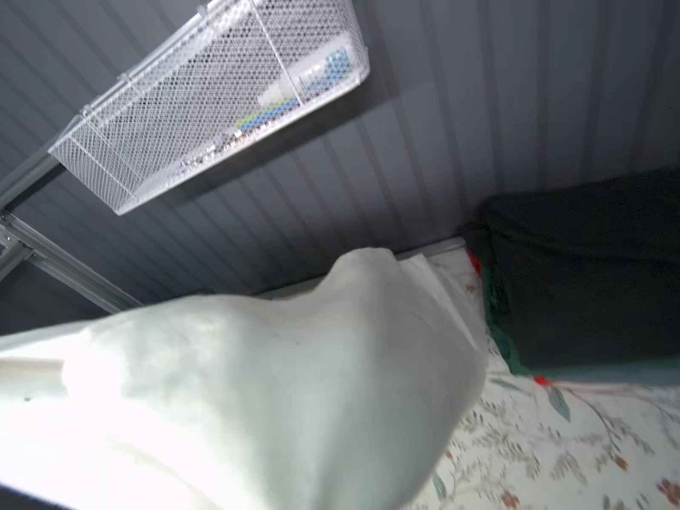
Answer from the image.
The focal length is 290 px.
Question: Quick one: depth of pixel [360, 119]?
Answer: Roughly 42.0 cm.

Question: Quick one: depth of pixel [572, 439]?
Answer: Roughly 33.5 cm.

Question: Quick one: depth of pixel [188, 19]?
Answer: Roughly 33.1 cm.

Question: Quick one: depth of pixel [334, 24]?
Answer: Roughly 25.9 cm.

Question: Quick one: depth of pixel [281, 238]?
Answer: Roughly 59.1 cm.

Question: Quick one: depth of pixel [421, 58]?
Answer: Roughly 36.9 cm.

